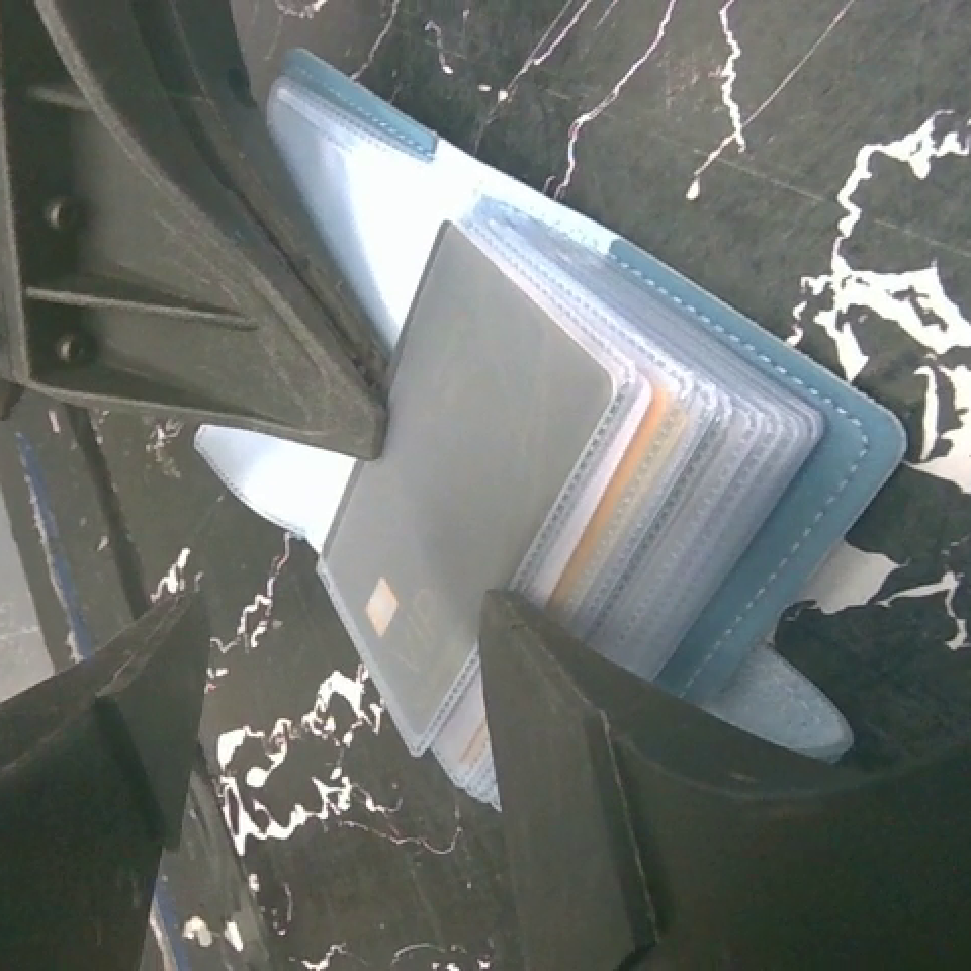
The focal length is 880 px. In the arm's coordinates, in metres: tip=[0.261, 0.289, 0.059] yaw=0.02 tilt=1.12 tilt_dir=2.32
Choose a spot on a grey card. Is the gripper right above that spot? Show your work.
Grey card: pixel (468, 456)
Where the gripper would land: (447, 586)
Gap right in the picture ~ 0.004 m
Gap up in the picture ~ 0.025 m
Picture right, in the arm's axes = (cos(yaw), sin(yaw)) = (cos(0.02), sin(0.02)) = (1.000, 0.020)
Picture up, in the arm's axes = (-sin(yaw), cos(yaw)) = (-0.020, 1.000)
Move = gap right * picture right + gap up * picture up = 0.004 * (1.000, 0.020) + 0.025 * (-0.020, 1.000) = (0.004, 0.025) m
Goal = tip + move = (0.261, 0.289) + (0.004, 0.025) = (0.265, 0.314) m
Distance to move = sqrt(0.004**2 + 0.025**2) = 0.025 m
Lined up (within 0.02 m)? 0.025 >= 0.02, so no
